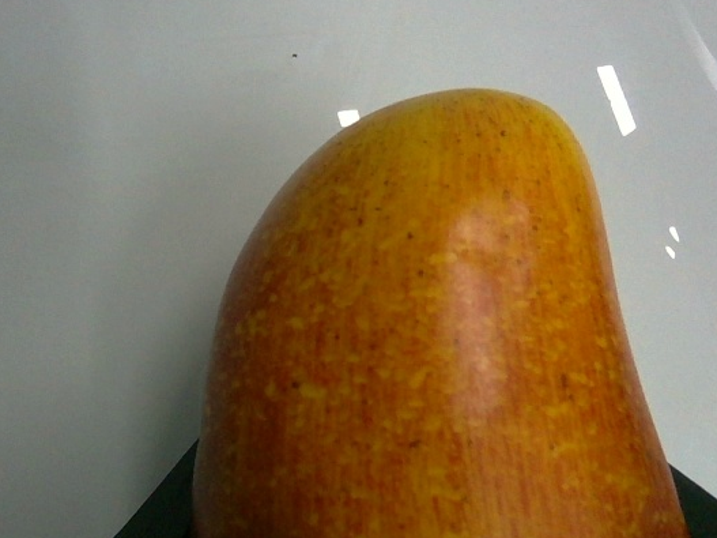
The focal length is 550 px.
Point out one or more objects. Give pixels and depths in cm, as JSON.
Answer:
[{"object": "white scale", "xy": [70, 219], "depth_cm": 10.7}]

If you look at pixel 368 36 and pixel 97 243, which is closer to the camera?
pixel 97 243

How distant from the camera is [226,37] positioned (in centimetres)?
12.2

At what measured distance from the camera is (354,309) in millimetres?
58

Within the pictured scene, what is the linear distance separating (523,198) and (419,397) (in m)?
0.026

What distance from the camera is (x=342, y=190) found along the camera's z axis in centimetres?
6.5

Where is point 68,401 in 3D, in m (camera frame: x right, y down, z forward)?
(-0.054, 0.025, 0.100)

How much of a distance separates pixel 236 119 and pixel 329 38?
0.100ft

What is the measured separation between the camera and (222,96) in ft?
0.391

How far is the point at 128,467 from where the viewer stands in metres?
0.099

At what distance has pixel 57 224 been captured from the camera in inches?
4.20

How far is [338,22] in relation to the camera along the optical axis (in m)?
0.130

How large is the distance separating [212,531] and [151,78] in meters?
0.095

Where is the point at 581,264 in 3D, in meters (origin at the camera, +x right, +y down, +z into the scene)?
(0.026, 0.000, 0.064)

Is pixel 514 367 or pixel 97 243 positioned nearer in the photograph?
pixel 514 367

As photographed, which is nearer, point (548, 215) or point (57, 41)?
point (548, 215)

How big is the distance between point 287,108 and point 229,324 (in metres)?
0.070

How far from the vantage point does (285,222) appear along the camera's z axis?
67 millimetres
